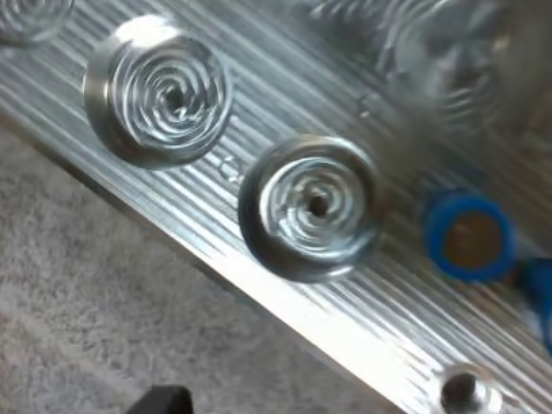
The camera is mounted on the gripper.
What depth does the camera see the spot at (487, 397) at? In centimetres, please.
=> approx. 21.9 cm
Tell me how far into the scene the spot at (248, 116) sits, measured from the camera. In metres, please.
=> approx. 0.220 m
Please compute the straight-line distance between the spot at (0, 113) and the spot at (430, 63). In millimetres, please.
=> approx. 117 mm
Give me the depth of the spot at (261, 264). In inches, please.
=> approx. 8.9 in
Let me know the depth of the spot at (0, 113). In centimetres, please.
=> approx. 23.3 cm
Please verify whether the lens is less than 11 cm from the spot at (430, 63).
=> no
